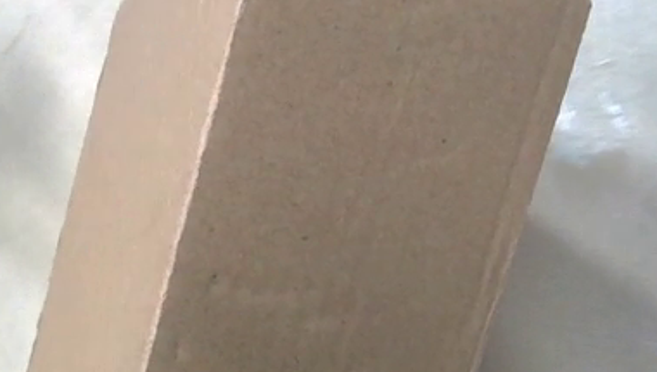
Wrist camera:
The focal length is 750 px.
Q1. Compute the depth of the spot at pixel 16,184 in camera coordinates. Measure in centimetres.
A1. 38 cm

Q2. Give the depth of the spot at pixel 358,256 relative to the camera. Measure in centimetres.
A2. 12 cm

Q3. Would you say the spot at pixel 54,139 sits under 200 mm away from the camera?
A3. No

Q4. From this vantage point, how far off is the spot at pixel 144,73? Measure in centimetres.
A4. 16 cm

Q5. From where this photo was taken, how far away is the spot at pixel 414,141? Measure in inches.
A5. 5 in

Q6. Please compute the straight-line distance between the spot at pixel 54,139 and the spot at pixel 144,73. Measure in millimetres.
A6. 224 mm

